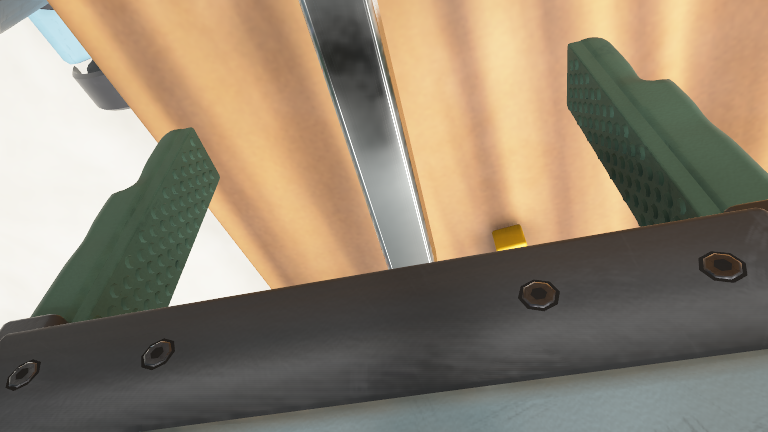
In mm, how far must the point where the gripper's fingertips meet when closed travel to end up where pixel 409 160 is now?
21

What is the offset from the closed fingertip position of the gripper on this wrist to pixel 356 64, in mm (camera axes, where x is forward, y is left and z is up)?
(-32, 5, 6)

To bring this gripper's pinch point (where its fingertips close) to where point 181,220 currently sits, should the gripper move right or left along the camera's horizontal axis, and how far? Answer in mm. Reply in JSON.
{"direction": "left", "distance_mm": 53}

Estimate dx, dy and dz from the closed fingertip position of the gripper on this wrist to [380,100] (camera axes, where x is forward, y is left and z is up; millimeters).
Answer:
(-26, -1, -1)

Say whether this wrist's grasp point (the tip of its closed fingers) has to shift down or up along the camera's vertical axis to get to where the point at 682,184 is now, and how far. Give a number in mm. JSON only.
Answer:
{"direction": "down", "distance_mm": 25}

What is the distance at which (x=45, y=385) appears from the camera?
0.220ft

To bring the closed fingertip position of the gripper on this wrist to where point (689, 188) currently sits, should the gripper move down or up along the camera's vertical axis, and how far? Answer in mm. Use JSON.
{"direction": "down", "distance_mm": 26}

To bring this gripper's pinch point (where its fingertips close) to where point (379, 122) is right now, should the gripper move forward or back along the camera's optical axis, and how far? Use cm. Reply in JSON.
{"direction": "back", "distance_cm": 2.2}

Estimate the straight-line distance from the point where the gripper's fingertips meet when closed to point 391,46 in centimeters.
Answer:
11.9

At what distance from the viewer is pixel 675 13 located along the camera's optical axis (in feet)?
0.805

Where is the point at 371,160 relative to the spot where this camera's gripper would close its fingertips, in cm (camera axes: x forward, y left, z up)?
(-1.4, 0.2, -1.5)

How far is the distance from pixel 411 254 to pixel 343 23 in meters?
0.076

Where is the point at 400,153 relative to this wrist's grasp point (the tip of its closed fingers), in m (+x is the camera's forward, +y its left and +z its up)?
(-0.015, -0.006, -0.013)

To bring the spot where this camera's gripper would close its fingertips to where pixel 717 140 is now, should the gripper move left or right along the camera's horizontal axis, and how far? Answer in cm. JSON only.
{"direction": "right", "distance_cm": 6.4}

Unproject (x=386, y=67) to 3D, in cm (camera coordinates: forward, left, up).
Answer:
(11.9, -0.1, 3.6)

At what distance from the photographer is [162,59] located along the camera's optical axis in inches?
10.12

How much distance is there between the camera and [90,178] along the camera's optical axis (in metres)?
1.347

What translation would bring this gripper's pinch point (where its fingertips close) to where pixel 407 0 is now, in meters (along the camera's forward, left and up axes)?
(0.090, -0.013, 0.074)
